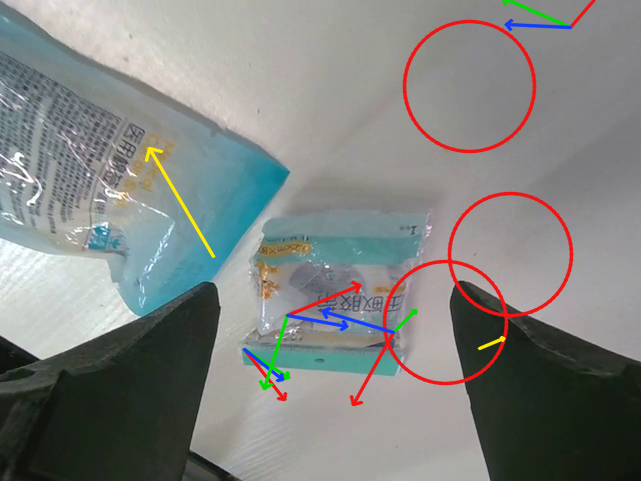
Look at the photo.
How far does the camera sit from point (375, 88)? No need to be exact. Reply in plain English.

The z-distance from the camera to point (375, 88) is 15cm.

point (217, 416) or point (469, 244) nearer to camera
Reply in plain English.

Checking point (217, 416) against point (469, 244), the one with less depth is point (469, 244).

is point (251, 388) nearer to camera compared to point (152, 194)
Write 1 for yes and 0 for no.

0

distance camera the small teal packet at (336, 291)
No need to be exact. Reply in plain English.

The small teal packet at (336, 291) has a depth from the camera of 17cm.

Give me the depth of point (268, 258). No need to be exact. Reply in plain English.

In camera coordinates, point (268, 258) has a depth of 16cm.

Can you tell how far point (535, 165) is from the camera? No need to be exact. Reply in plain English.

Measured from the camera, point (535, 165) is 16cm away.

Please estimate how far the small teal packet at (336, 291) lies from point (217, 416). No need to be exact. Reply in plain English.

Between the small teal packet at (336, 291) and point (217, 416), the distance is 13cm.

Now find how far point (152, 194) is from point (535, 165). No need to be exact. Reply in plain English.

A straight line from point (535, 165) to point (152, 194) would be 14cm long.

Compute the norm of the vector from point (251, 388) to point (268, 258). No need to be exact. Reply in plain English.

The 3D distance between point (251, 388) and point (268, 258) comes to 10cm.

